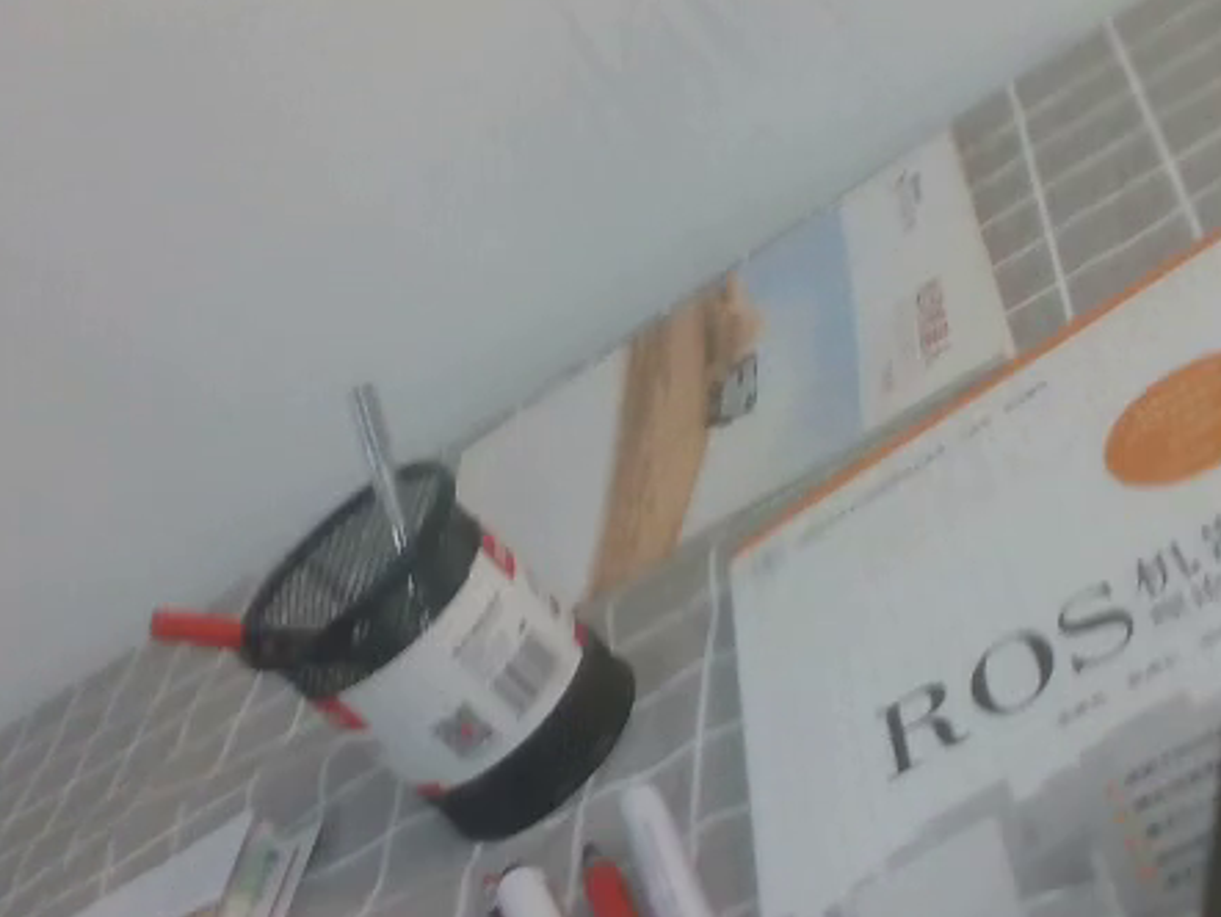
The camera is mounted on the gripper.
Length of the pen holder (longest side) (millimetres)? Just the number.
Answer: 123
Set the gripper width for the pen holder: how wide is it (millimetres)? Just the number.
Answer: 68
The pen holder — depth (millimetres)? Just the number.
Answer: 514
